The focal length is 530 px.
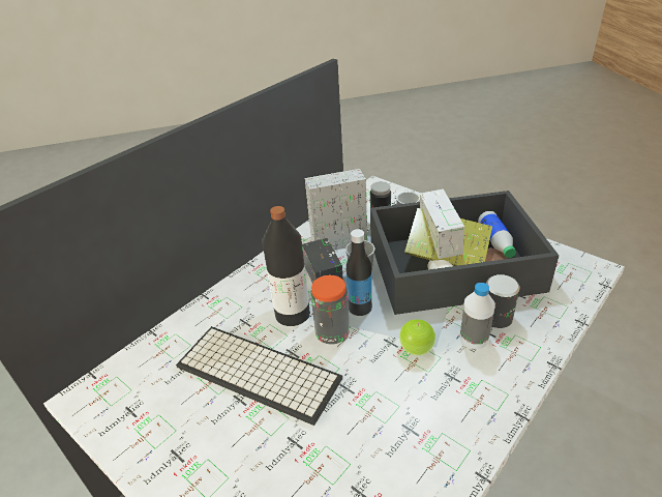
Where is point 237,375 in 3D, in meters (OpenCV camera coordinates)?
(-0.204, 0.277, 1.153)

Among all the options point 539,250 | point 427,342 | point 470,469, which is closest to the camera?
point 470,469

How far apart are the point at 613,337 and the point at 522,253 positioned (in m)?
0.911

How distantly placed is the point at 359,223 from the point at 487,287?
0.463m

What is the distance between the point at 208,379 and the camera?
3.808 feet

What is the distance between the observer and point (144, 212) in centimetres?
133.7

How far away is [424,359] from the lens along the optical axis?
117.5 cm

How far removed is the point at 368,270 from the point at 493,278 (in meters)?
0.290

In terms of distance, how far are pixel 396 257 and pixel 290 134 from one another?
52.4 centimetres

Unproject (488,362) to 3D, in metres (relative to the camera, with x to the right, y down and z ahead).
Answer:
(0.350, 0.253, 1.157)

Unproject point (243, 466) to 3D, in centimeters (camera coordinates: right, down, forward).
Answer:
(-16.5, 41.4, 100.1)

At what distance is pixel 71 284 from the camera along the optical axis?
4.120 ft

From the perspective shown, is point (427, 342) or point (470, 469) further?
point (427, 342)

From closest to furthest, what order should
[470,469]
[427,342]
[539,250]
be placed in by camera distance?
1. [470,469]
2. [427,342]
3. [539,250]

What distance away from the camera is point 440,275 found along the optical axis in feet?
4.045

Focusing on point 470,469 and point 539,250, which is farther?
point 539,250

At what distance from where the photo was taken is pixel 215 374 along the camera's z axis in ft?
3.816

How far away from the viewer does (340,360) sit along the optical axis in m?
1.188

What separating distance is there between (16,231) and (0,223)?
36 millimetres

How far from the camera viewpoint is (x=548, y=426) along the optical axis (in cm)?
174.6

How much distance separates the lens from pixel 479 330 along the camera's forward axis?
115.4 cm

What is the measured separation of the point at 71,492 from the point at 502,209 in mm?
1588
